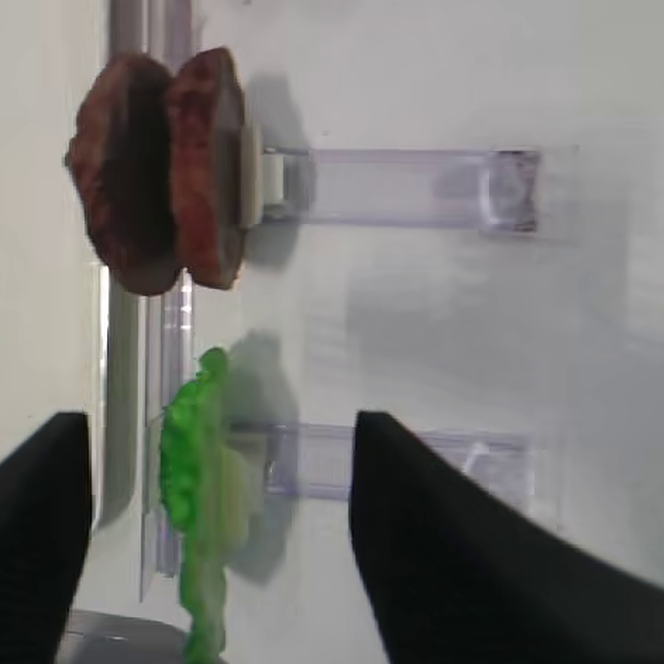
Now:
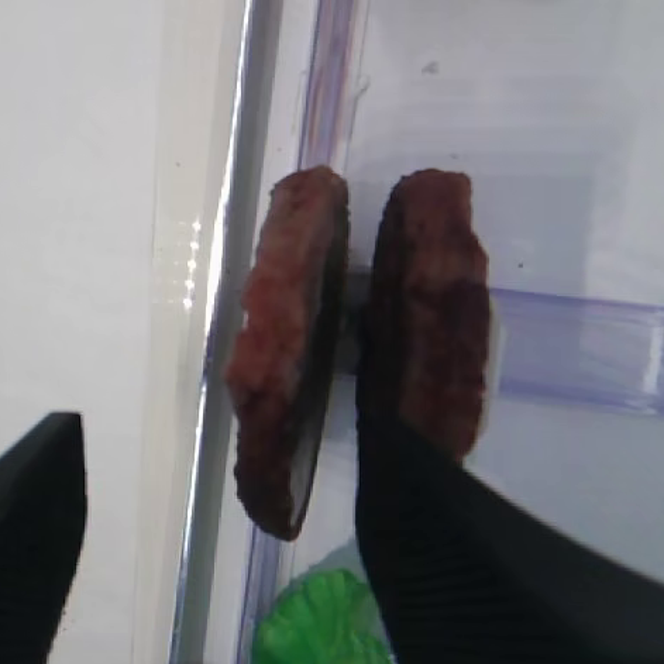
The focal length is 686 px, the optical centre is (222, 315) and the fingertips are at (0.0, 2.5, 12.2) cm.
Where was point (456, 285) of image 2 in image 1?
[189, 93]
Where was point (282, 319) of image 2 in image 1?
[92, 123]
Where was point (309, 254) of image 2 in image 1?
[113, 89]
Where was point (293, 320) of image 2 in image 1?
[100, 124]
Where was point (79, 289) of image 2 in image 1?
[25, 181]
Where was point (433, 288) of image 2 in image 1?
[177, 96]
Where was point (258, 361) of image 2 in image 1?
[80, 148]
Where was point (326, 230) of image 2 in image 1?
[124, 77]
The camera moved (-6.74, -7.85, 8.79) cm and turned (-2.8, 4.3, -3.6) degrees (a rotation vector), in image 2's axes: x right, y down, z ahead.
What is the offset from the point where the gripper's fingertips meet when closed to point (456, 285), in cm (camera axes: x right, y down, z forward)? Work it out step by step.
Match in image 1: (189, 93)
Lens distortion: small
Without the rotation = (189, 93) rotated by (2.8, -4.3, 3.6) degrees = (152, 51)
Disparity in x = 152 − 456 = -304 px
Pixels from centre = 152 − 222 = -70 px
Depth = (focal length × move right − pixels from centre × move ahead) / disparity = (686 × (-6.74) − (-70) × 8.79) / (-304) = (-4623.64 − (-615.3)) / (-304) = -4008.34 / (-304) = 13.2 cm
Right of the camera = (x − centre x) × depth / focal length = (456 − 222) × 13.2 / 686 = 4.5 cm
Down from the camera = (y − centre y) × depth / focal length = (285 − 315) × 13.2 / 686 = -0.6 cm
Offset = (right, down, depth) − fingertips = (4.5, -0.6, 13.2) − (0.0, 2.5, 12.2) = (4.5, -3.1, 1.0) cm
Would the fingertips close on that exact spot? no
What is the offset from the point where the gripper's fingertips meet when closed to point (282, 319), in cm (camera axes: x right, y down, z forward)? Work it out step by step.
Match in image 1: (92, 123)
Lens distortion: small
Without the rotation = (92, 123) rotated by (2.8, -4.3, 3.6) degrees = (49, 73)
Disparity in y = 73 − 319 = -246 px
Pixels from centre = 73 − 315 = -242 px
Depth = (focal length × move down − pixels from centre × move ahead) / disparity = (686 × (-7.85) − (-242) × 8.79) / (-246) = (-5385.1 − (-2127.18)) / (-246) = -3257.92 / (-246) = 13.2 cm
Right of the camera = (x − centre x) × depth / focal length = (282 − 222) × 13.2 / 686 = 1.2 cm
Down from the camera = (y − centre y) × depth / focal length = (319 − 315) × 13.2 / 686 = 0.1 cm
Offset = (right, down, depth) − fingertips = (1.2, 0.1, 13.2) − (0.0, 2.5, 12.2) = (1.2, -2.4, 1.0) cm
Would the fingertips close on that exact spot? no
